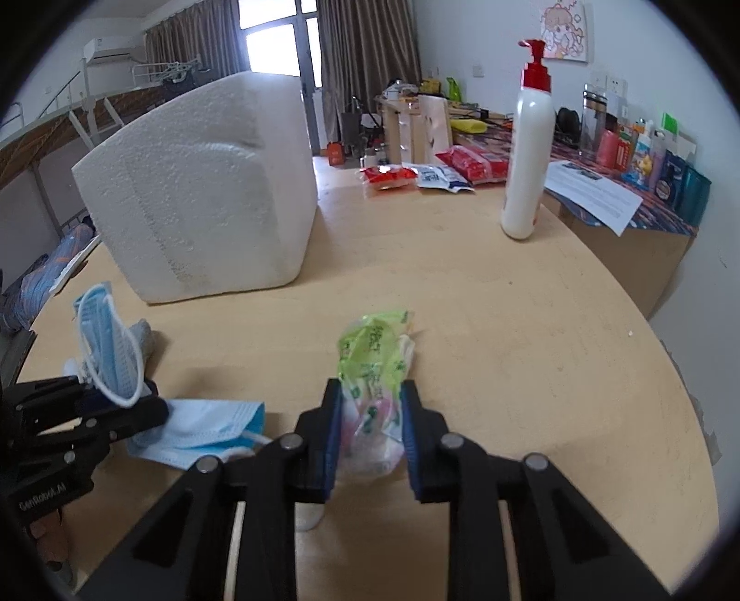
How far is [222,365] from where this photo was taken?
6.50 inches

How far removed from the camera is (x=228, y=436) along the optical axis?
0.341 feet

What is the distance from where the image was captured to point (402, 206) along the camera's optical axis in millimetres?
295

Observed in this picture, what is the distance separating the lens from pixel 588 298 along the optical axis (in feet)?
0.589

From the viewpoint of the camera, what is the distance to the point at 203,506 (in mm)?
48

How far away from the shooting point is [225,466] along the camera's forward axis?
68mm

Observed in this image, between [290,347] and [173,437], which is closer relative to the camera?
[173,437]

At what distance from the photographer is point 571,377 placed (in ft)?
0.451

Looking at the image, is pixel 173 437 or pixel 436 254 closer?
pixel 173 437

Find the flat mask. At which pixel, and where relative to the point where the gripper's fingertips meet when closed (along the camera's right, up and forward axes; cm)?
(204, 430), offset (-7.7, -1.7, -2.4)

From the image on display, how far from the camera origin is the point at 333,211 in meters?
0.299

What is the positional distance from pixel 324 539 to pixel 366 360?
3.37 inches

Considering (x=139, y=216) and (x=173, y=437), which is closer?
(x=173, y=437)

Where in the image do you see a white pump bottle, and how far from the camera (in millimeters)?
[527, 153], 179 millimeters

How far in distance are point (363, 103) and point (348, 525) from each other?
137.06 inches

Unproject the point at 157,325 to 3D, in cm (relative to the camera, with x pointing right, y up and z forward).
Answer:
(-18.8, -1.0, 19.8)

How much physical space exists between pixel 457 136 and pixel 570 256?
1.900ft

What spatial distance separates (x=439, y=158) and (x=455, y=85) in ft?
6.449

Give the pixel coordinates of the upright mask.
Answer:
[111, 342]

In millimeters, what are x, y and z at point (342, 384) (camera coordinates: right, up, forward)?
(-12, -29, 115)
